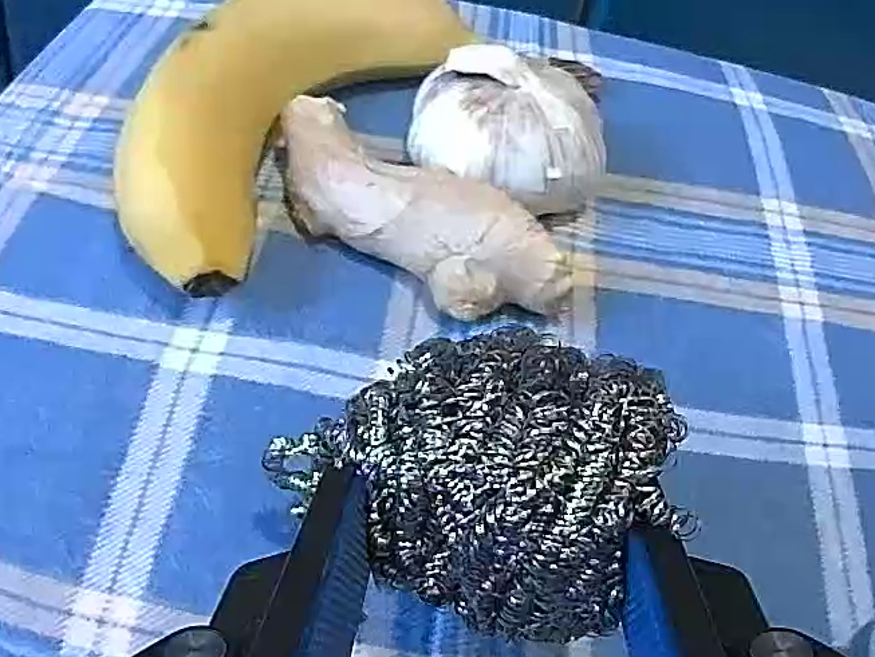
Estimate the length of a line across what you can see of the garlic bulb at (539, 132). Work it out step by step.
Real span ≈ 5.4 cm
Opposite edges: (423, 81), (606, 161)
Span in pixels = √((606 − 423)² + (161 − 81)²) = 200 px
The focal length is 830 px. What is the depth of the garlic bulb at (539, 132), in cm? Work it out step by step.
Distance = focal length × real span ÷ span in pixels = 830 × 5.4 ÷ 200 = 22.4 cm
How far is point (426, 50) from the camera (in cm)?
25.2
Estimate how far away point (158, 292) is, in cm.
18.6
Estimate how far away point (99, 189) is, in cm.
20.6
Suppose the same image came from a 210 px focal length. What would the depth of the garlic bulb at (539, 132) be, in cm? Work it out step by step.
Distance = focal length × real span ÷ span in pixels = 210 × 5.4 ÷ 200 = 5.7 cm
